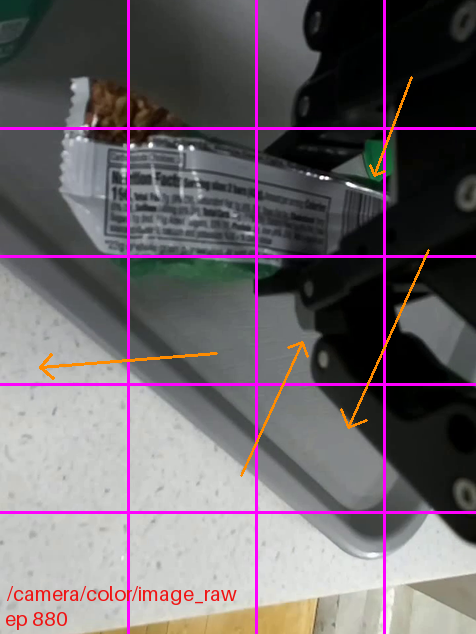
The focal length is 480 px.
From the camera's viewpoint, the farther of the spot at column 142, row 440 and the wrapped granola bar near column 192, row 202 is the spot at column 142, row 440.
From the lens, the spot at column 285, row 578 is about 0.242 m away.
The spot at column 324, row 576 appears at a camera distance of 0.259 m.
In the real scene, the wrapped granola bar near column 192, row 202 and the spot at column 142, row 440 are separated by 0.107 m, point to point.
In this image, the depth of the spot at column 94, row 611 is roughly 0.183 m.
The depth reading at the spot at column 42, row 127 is 0.168 m.
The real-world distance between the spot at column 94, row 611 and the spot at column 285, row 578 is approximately 0.100 m.
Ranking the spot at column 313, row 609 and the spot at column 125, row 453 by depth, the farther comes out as the spot at column 313, row 609.
